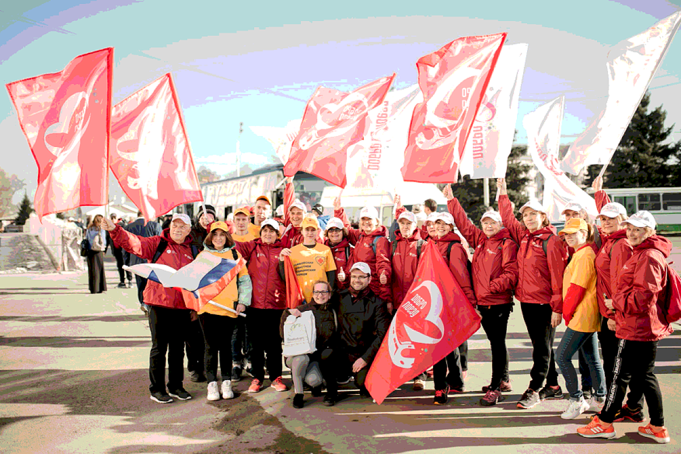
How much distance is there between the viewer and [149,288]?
5742mm

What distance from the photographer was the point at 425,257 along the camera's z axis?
5820 millimetres

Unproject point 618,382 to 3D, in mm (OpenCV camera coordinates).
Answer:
(2336, 1303, 4551)

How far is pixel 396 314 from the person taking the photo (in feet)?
18.8

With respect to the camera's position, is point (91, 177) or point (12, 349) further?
point (12, 349)

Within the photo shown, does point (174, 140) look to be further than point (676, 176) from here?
No

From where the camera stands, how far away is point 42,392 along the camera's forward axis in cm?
599

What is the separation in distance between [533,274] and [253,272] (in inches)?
122

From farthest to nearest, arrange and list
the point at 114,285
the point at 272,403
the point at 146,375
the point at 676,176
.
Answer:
1. the point at 676,176
2. the point at 114,285
3. the point at 146,375
4. the point at 272,403

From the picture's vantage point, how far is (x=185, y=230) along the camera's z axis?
6.09m

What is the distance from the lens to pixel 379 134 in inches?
397

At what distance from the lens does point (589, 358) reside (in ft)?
17.4

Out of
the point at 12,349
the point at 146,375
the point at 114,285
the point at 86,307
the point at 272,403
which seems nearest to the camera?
the point at 272,403

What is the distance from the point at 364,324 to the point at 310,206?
79.4 ft

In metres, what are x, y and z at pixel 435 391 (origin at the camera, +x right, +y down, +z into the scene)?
(1.01, 1.75, 5.77)

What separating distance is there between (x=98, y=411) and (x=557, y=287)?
4.71m

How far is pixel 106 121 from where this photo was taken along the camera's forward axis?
5723 mm

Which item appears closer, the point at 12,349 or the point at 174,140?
the point at 174,140

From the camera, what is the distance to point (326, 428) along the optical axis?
16.0 ft

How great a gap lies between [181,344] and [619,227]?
182 inches

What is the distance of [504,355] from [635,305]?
1629mm

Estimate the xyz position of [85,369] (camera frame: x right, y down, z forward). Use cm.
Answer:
(-327, 183, 696)

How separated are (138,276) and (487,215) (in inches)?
308
